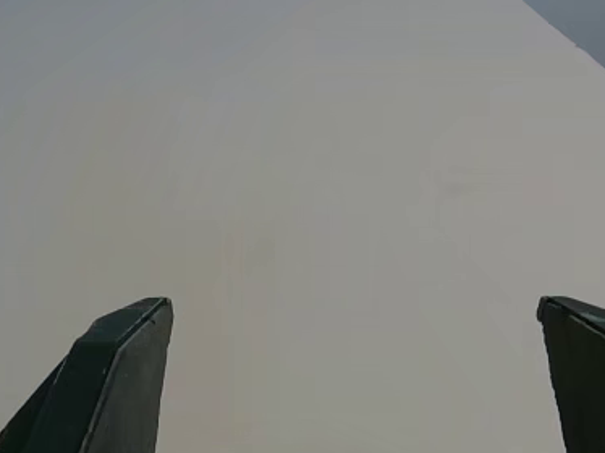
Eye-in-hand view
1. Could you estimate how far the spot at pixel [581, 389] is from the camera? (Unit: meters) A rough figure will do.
The depth is 0.11 meters.
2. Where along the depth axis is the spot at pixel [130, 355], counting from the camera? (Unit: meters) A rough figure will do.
Maybe 0.10 meters.
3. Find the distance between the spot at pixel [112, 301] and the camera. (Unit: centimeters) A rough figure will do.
It's about 26 centimeters away.
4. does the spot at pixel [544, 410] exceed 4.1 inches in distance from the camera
Yep.
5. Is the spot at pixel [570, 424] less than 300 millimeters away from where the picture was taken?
Yep.
